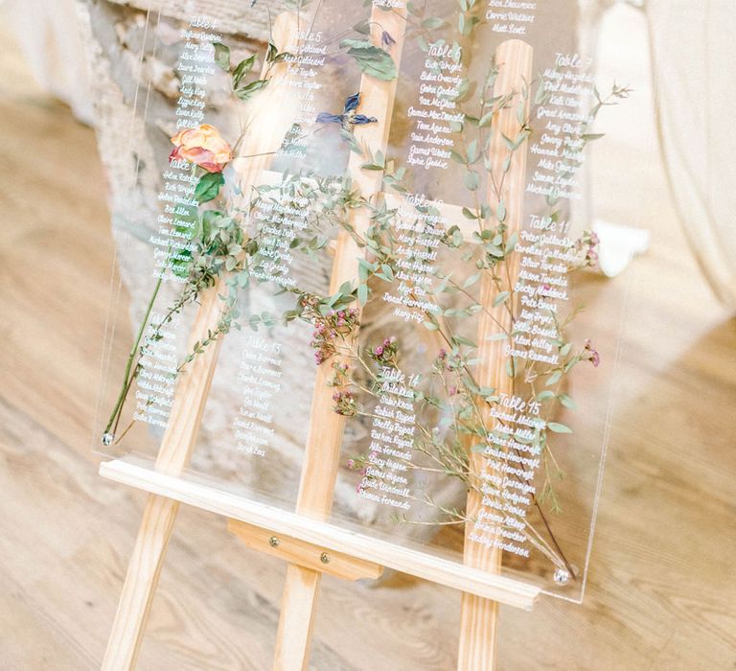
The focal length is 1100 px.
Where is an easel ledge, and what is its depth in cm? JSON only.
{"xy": [326, 536], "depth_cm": 124.5}
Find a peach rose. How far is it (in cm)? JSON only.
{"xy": [202, 148], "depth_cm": 131.2}
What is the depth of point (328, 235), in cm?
125.4
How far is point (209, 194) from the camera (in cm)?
132.3
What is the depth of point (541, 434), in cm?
115.5
